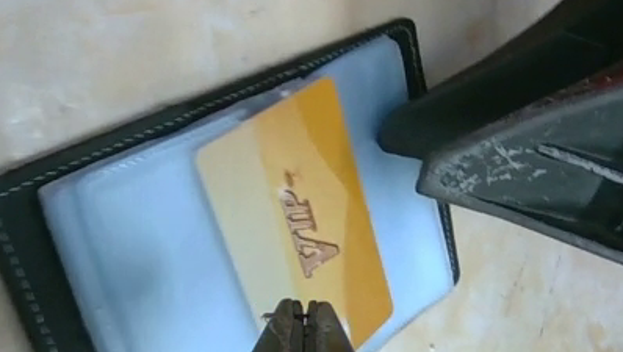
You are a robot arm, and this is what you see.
Prompt: the point at (371, 127) vs the point at (28, 338), which is further away
Response: The point at (371, 127), it's more distant.

Prompt: Next: the point at (492, 91) or the point at (598, 315), which is closer to the camera?
Response: That would be the point at (492, 91).

Prompt: Of the point at (434, 36) and the point at (568, 283), which one is farther from the camera?
Response: That's the point at (568, 283).

Prompt: Looking at this photo, what's the depth of the point at (362, 229)?
Response: It's roughly 213 mm from the lens.

